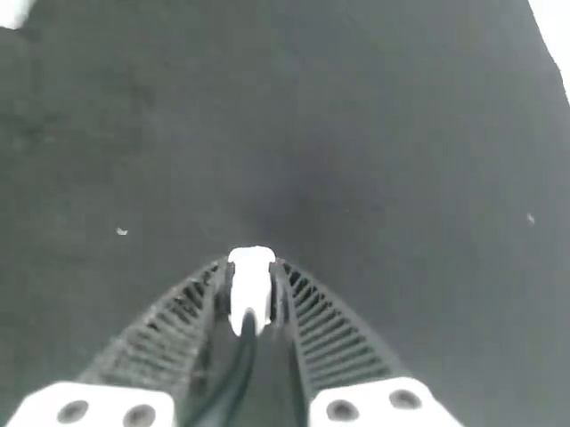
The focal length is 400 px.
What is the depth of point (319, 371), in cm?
8.4
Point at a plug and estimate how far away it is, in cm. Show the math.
Pixel: (251, 286)
Edge pixels: (231, 290), (271, 290)
Span in pixels = 271 - 231 = 40 px
Actual span ≈ 1.2 cm
Depth = focal length · actual span / span in pixels = 400 · 1.2 / 40 = 12.0 cm
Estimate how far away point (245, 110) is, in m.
0.224
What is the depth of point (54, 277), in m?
0.169
